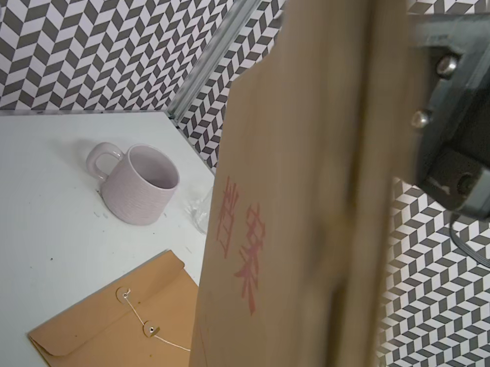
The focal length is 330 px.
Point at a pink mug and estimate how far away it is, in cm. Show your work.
Pixel: (138, 187)
Edges: (109, 209), (148, 145)
Size in pixels = √((148 − 109)² + (209 − 145)²) = 75 px
Real size ≈ 11.7 cm
Depth = focal length × real size / size in pixels = 330 × 11.7 / 75 = 51.5 cm
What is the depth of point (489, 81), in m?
0.133
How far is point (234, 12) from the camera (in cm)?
70.8
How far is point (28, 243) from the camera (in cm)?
42.0
